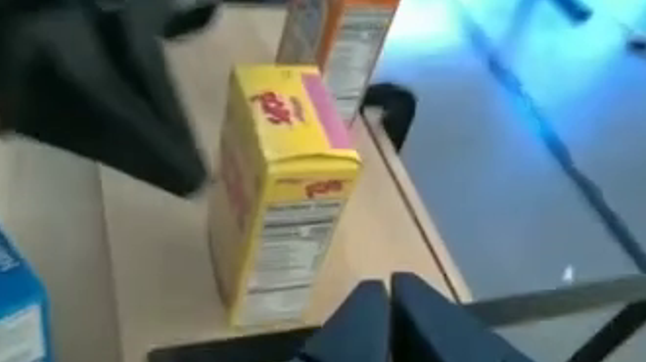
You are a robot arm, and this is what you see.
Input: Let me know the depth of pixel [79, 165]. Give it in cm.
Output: Approximately 45.4 centimeters.
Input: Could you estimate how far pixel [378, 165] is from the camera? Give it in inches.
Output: Somewhere near 18.2 inches.
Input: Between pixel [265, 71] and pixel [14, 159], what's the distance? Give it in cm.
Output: Somewhere around 24.2 centimeters.
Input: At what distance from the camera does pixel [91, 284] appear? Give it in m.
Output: Roughly 0.389 meters from the viewpoint.
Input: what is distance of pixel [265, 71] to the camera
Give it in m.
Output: The depth is 0.296 meters.
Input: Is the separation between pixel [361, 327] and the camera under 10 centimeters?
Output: Yes.
